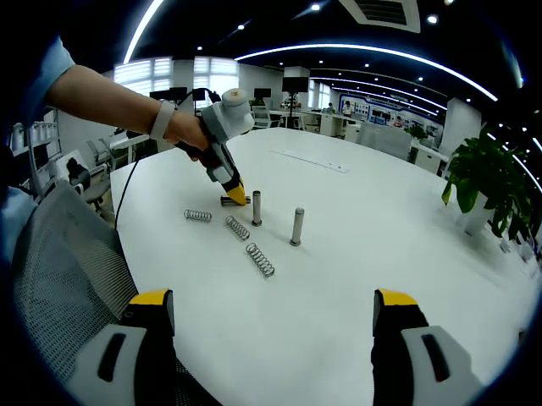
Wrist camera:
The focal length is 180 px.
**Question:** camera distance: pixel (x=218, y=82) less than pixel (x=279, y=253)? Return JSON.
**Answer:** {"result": false}

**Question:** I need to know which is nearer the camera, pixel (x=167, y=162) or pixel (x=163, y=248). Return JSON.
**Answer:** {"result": "pixel (x=163, y=248)"}

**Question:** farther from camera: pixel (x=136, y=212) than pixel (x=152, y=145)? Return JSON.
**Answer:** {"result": false}

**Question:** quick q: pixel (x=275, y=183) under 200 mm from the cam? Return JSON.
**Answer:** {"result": false}

